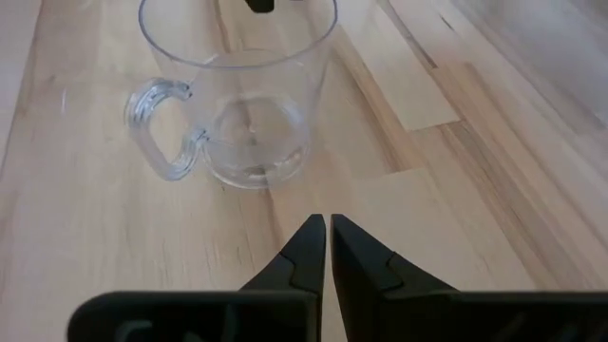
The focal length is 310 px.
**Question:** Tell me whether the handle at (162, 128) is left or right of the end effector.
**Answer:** Left, judging by the image.

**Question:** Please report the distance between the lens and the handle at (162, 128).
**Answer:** Maybe 187 mm.

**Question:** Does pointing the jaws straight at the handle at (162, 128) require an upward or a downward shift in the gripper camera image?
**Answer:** Shift up.

